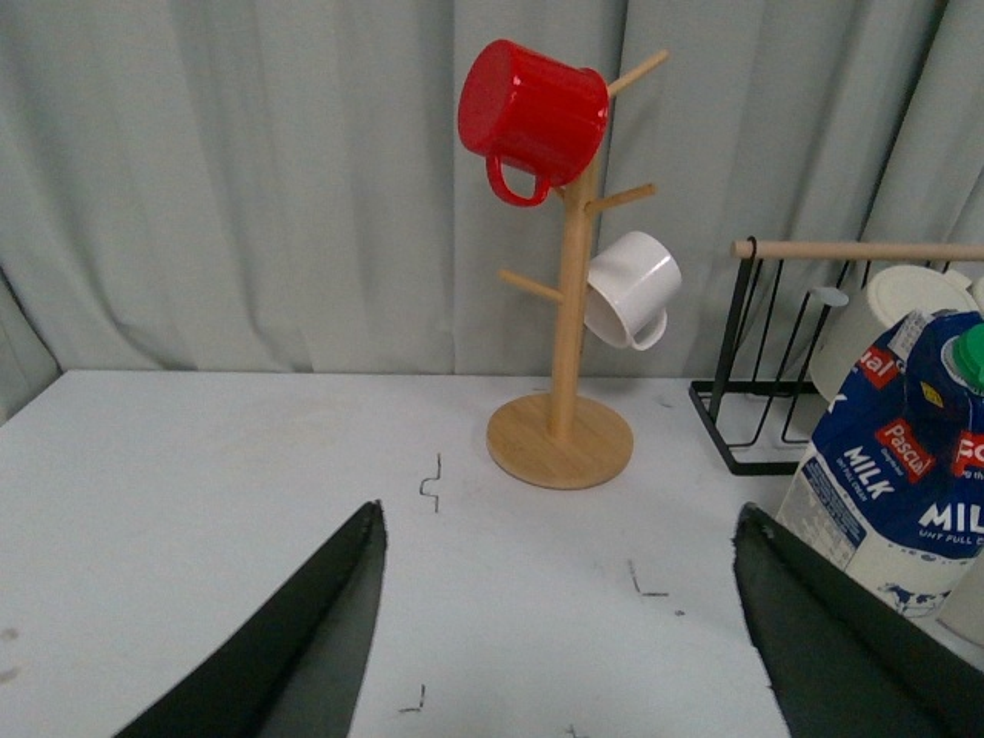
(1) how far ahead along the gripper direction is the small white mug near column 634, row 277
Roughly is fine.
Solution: 36 cm or so.
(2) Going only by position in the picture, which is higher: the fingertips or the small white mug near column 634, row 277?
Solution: The small white mug near column 634, row 277 is higher in the picture.
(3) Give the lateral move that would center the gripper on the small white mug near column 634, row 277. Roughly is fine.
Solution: Maybe 10 cm right.
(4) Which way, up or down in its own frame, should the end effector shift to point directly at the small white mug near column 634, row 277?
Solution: Go down.
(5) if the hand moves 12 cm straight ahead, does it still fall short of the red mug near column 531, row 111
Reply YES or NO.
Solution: YES
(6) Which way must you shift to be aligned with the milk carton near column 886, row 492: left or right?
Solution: Confirmed: right.
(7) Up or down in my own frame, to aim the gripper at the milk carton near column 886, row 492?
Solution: Shift down.
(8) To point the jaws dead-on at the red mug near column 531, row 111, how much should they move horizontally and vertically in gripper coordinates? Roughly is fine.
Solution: Go 1 cm right and 3 cm up.
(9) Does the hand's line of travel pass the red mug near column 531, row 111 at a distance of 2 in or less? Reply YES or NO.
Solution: YES
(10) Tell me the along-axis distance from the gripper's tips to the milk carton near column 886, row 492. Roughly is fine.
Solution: Roughly 16 cm ahead of the tips.
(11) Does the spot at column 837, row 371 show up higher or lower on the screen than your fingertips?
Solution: The spot at column 837, row 371 is higher in the picture.
